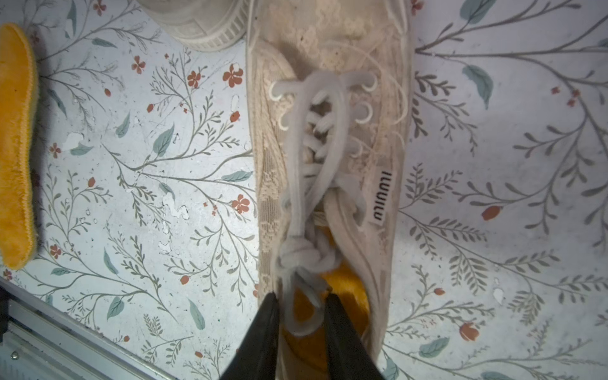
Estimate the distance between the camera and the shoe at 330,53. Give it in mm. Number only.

109

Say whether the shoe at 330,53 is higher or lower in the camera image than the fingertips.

higher

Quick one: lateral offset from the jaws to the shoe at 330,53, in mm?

14 right

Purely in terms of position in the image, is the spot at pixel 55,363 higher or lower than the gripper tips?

lower

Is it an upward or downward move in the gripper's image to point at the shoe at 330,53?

up

